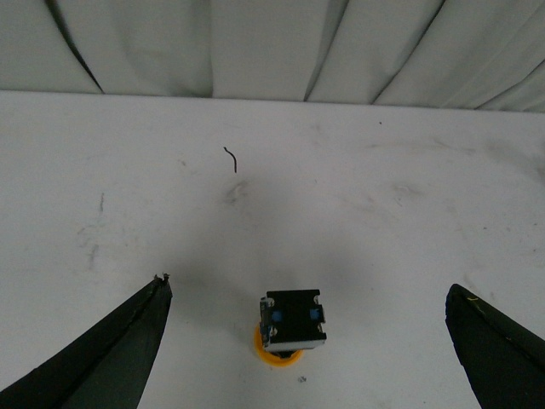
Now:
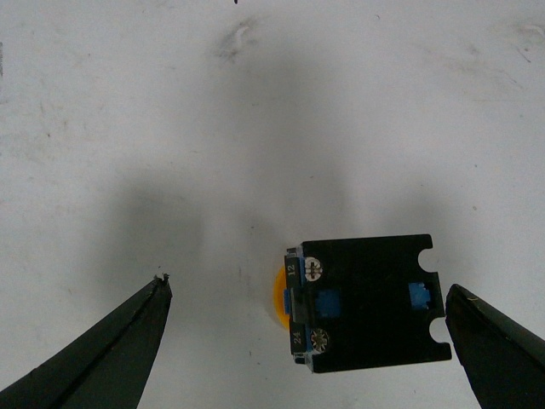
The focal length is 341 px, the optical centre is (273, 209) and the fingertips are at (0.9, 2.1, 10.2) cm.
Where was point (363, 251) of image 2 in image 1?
[291, 295]
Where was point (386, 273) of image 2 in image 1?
[301, 304]
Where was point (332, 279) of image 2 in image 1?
[278, 306]
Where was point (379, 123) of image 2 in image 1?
[316, 240]
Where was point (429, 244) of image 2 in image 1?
[318, 293]
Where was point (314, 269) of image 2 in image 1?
[271, 303]
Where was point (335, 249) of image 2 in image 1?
[279, 294]
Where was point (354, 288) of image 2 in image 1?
[288, 310]
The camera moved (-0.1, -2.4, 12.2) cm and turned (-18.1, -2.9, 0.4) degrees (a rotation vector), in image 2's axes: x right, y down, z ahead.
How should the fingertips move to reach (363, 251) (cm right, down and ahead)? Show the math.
Same point in image 1: (291, 295)
Lens distortion: small
Without the rotation = (291, 295) rotated by (18.1, 2.9, -0.4) degrees = (308, 185)
Disparity in y = 185 - 251 = -66 px
Pixels from centre = 185 - 209 = -24 px
Depth = (focal length · move down - pixels from centre · move ahead) / disparity = (341 · (-2.4) - (-24) · 12.2) / (-66) = (-818.4 - (-292.8)) / (-66) = -525.6 / (-66) = 8.0 cm
Right of the camera = (x - centre x) · depth / focal length = (363 - 273) · 8.0 / 341 = 2.1 cm
Down from the camera = (y - centre y) · depth / focal length = (251 - 209) · 8.0 / 341 = 1.0 cm
From the fingertips = (right, down, depth) - fingertips = (2.1, 1.0, 8.0) - (0.9, 2.1, 10.2) = (1.2, -1.1, -2.2) cm
Between the fingers? no
